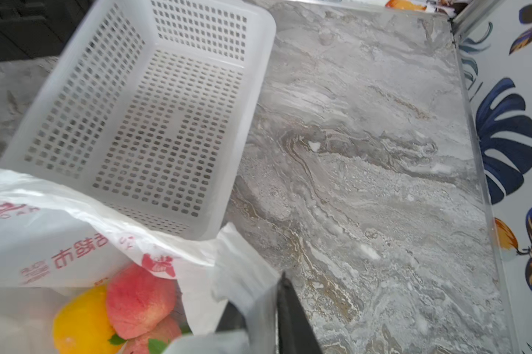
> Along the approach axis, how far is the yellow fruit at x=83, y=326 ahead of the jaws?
3.0 inches
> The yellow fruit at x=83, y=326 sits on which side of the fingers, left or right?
left
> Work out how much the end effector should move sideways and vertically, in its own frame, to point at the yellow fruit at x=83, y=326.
left by 6.8 inches, then down by 6.0 inches
